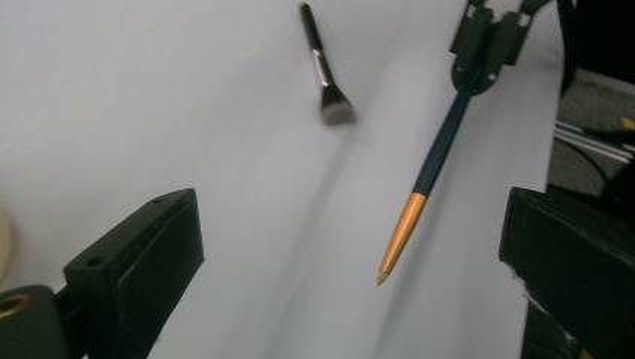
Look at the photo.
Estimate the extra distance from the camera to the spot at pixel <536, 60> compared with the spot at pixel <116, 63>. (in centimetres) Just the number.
4.3

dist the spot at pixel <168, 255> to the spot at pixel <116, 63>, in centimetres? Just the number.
25.8

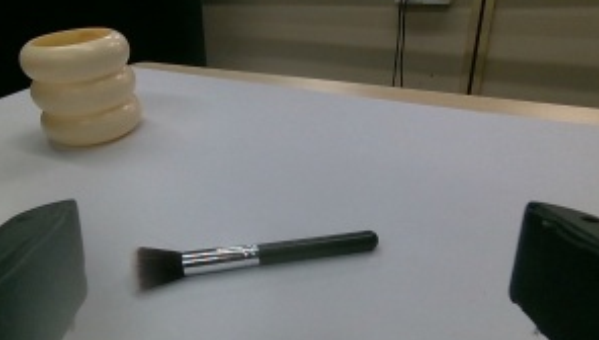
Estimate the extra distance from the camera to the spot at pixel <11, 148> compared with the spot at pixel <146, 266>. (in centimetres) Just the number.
17.4

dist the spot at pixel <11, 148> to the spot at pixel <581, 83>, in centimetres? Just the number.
153.4

